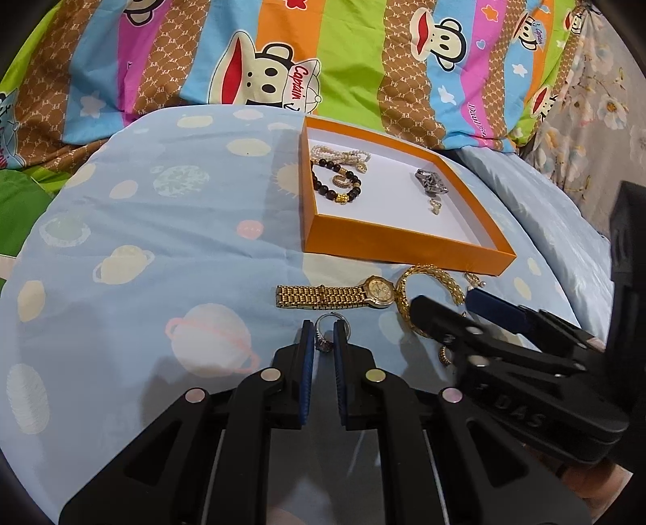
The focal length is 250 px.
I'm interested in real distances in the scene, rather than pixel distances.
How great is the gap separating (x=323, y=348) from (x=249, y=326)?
4.1cm

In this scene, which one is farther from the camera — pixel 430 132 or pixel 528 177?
pixel 528 177

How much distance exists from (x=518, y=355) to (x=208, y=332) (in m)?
0.146

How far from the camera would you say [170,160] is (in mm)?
200

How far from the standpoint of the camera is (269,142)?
0.867 ft

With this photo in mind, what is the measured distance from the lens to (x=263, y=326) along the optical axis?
0.417ft

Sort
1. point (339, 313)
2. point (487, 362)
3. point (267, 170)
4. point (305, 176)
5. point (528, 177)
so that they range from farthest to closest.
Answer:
point (528, 177)
point (267, 170)
point (305, 176)
point (339, 313)
point (487, 362)

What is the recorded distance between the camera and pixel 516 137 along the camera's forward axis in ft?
2.344

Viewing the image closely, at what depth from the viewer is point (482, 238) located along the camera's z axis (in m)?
0.242

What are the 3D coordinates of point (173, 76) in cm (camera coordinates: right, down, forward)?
(-27.9, -34.9, 30.3)

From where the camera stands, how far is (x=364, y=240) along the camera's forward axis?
0.160m

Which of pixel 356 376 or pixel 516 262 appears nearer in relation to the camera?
pixel 356 376

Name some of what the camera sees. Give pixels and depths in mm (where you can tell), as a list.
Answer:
- silver ring (328, 328)
- gold watch (335, 297): 149 mm
- floral cloth (598, 121)
- light blue planet-print cushion (141, 242): 136 mm

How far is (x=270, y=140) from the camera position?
0.268 m

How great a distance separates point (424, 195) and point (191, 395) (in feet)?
0.985

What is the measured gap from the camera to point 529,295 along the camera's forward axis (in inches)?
8.53

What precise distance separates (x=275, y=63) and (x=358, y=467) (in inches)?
21.45

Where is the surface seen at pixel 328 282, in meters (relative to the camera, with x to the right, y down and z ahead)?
(0.003, 0.012, 0.157)
